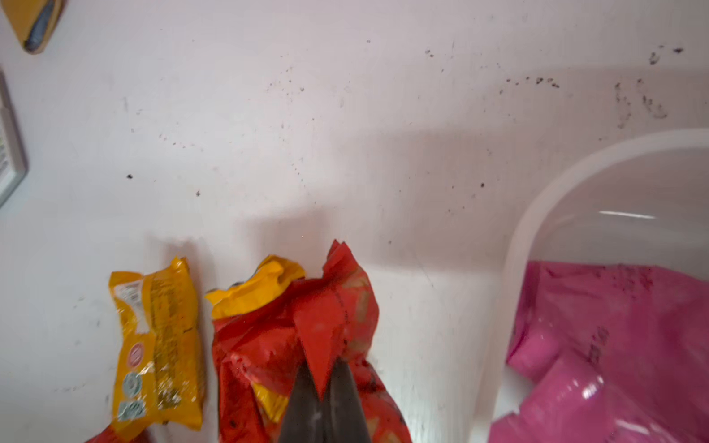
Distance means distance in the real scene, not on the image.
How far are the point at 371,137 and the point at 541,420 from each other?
0.515 ft

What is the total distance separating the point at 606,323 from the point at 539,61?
0.428 feet

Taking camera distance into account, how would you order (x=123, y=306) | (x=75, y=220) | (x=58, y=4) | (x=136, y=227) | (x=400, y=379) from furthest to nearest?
(x=58, y=4) > (x=75, y=220) > (x=136, y=227) > (x=123, y=306) > (x=400, y=379)

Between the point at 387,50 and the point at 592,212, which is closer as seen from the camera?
the point at 592,212

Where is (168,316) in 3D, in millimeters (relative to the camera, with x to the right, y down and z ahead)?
(-130, 61, 202)

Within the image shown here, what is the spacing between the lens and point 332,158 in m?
0.206

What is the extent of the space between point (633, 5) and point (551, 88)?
52mm

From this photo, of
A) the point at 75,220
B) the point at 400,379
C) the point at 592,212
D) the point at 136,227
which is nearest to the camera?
the point at 592,212

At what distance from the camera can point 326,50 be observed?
21.3 cm

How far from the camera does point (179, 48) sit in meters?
0.256

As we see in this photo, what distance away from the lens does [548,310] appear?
0.134 m

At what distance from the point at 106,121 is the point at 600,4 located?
0.394 meters

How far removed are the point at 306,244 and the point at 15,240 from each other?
0.360 m

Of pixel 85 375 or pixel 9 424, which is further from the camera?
pixel 9 424

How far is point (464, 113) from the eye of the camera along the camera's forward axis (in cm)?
18.4

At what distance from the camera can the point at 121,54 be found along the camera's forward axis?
10.96 inches

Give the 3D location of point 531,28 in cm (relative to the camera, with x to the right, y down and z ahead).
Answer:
(10.0, -10.4, 17.7)

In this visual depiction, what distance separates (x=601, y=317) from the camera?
0.128 meters

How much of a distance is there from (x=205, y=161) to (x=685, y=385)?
0.283 metres

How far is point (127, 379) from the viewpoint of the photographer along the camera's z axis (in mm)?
194

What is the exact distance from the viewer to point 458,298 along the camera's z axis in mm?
177

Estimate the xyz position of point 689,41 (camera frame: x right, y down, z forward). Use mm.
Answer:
(163, -82, 157)

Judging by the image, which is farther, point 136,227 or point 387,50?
point 136,227
